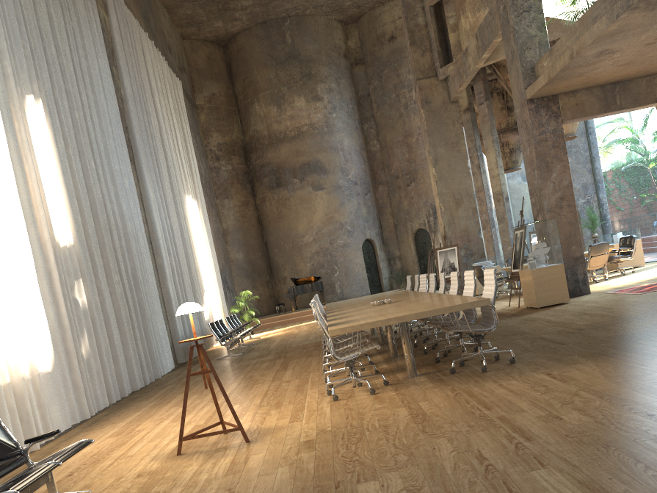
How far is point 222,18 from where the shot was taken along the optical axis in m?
25.4

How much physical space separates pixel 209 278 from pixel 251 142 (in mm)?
9267

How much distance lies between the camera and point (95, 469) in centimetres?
552

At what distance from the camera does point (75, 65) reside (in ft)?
37.0

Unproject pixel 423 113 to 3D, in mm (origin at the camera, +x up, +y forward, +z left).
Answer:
(3870, 19644, -2816)

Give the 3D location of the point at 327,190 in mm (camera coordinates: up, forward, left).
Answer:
(2171, 26051, 56)

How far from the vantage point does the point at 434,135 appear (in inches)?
772

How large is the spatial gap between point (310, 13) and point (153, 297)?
56.1 feet

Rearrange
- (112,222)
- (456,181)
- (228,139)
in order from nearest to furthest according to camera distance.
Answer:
(112,222)
(456,181)
(228,139)

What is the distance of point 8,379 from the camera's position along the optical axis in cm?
651

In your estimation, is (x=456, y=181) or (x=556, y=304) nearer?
(x=556, y=304)

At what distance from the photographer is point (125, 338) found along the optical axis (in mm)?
10407

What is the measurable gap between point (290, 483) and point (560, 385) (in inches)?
100

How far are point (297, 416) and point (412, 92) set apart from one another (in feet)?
72.5

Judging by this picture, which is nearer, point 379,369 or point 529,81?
point 379,369

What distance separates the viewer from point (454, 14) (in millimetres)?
18967

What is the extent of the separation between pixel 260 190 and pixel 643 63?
17620 millimetres

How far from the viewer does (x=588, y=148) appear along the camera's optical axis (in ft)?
62.7

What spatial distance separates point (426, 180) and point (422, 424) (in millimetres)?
22069

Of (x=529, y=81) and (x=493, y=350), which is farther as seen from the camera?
(x=529, y=81)

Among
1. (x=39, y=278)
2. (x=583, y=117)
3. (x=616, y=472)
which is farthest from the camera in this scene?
(x=583, y=117)

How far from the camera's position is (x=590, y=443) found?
3.64 m

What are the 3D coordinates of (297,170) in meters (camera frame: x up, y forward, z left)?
(2.97, 26.08, 1.21)
